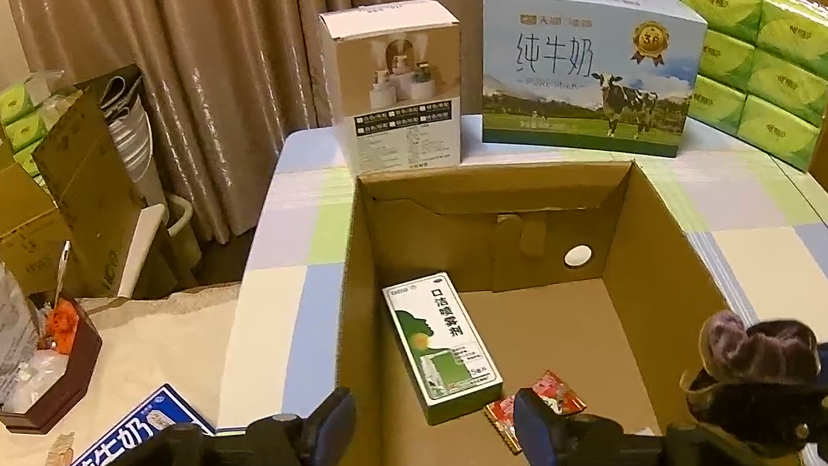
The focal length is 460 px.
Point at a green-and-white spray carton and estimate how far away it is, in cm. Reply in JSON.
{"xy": [442, 347], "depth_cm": 33.3}
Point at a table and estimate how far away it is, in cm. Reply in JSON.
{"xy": [757, 239], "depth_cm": 44.6}
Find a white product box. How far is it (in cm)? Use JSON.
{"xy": [395, 84], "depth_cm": 44.7}
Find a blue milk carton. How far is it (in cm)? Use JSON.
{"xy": [591, 72], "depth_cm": 49.1}
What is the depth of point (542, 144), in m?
0.572
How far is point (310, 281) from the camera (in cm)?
42.6
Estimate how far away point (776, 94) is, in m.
0.503
